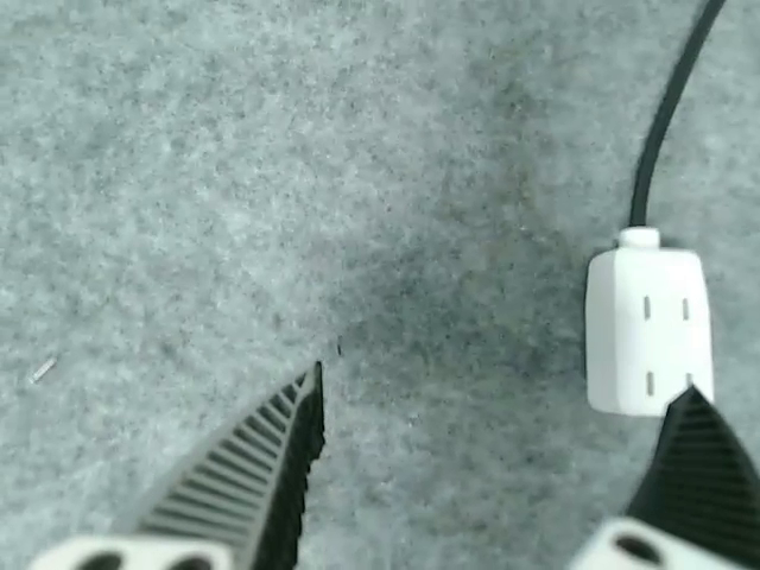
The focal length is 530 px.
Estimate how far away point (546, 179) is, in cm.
17.3
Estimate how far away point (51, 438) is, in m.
0.158
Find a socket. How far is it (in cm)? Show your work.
Location: (647, 343)
Opposite edges: (643, 227), (651, 415)
Apparent size = √((651 - 643)² + (415 - 227)²) = 188 px
Physical size ≈ 5.8 cm
Distance from the camera = focal length × physical size / apparent size = 530 × 5.8 / 188 = 16.4 cm
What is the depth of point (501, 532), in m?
0.169
